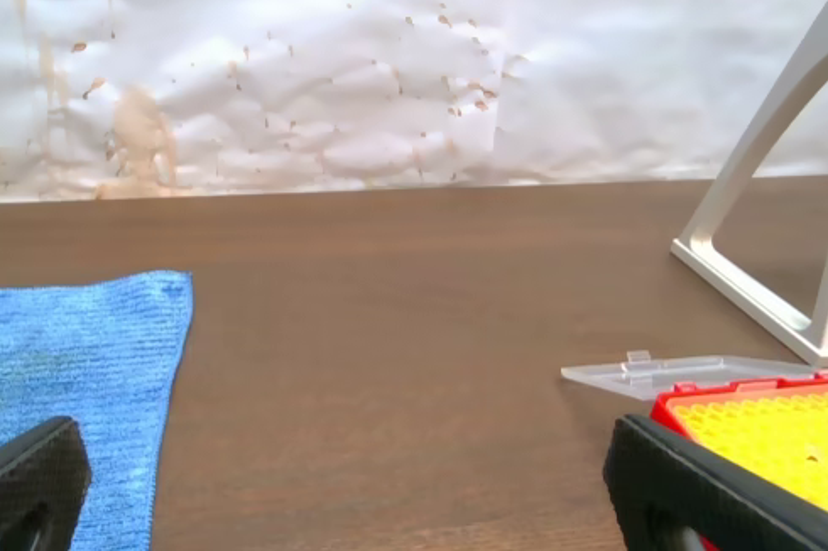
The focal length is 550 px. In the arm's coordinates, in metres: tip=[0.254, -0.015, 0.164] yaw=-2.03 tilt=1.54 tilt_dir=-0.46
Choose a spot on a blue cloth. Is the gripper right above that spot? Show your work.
Blue cloth: pixel (68, 350)
Spot straight below the gripper: below the image
Gap right in the image ≈ -0.195 m
Gap up in the image ≈ 0.220 m
Image right, in the arm's axes = (cos(yaw), sin(yaw)) = (cos(-2.03), sin(-2.03)) = (-0.443, -0.896)
Image up, in the arm's axes = (-sin(yaw), cos(yaw)) = (0.896, -0.443)
Move = gap right × image right + gap up × image up = -0.195 × (-0.443, -0.896) + 0.220 × (0.896, -0.443) = (0.284, 0.077) m
Target = tip + move = (0.254, -0.015) + (0.284, 0.077) = (0.538, 0.062) m
Distance to move = √(0.284² + 0.077²) = 0.294 m
Lined up (within 0.02 m)? 0.294 ≥ 0.02, so no
